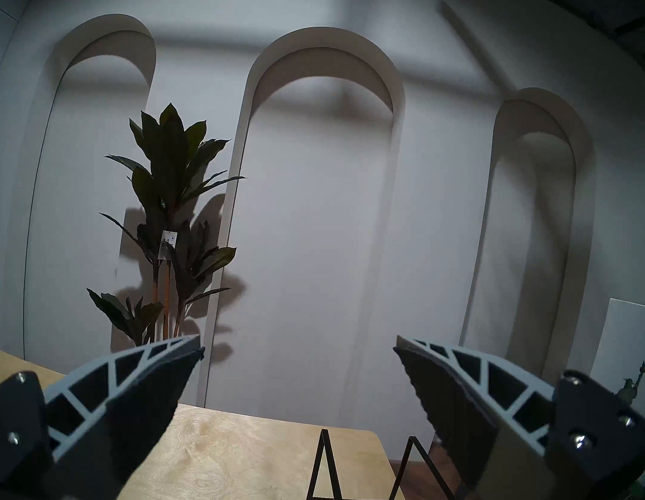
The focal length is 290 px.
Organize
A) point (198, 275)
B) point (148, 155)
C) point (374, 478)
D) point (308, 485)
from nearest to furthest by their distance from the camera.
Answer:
point (308, 485)
point (374, 478)
point (148, 155)
point (198, 275)

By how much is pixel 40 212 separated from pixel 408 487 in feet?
8.30

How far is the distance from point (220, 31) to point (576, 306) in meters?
2.52

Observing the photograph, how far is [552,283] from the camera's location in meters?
1.73

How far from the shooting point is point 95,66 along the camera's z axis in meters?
1.47

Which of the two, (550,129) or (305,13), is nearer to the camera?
(305,13)

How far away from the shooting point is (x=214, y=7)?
134.5cm

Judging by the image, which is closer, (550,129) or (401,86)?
(401,86)

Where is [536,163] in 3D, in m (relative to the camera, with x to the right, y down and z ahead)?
(1.341, -0.540, 1.710)

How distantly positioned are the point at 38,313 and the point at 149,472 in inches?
76.27

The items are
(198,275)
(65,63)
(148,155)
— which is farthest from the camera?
(65,63)

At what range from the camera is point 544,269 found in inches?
67.96

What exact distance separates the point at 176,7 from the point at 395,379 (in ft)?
7.52

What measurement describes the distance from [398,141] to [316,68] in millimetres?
637

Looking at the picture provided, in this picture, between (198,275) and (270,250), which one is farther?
(270,250)

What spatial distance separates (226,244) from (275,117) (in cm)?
75.1

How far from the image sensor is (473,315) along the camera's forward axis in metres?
1.69

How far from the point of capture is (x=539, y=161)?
1712 millimetres

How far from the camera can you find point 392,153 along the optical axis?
5.067ft

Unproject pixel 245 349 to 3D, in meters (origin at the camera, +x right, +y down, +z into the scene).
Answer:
(-0.431, 0.560, 1.597)

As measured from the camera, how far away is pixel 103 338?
1.52m

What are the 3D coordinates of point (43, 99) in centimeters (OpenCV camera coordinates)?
(-166.7, -92.6, 134.9)

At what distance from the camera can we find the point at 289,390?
1617 mm
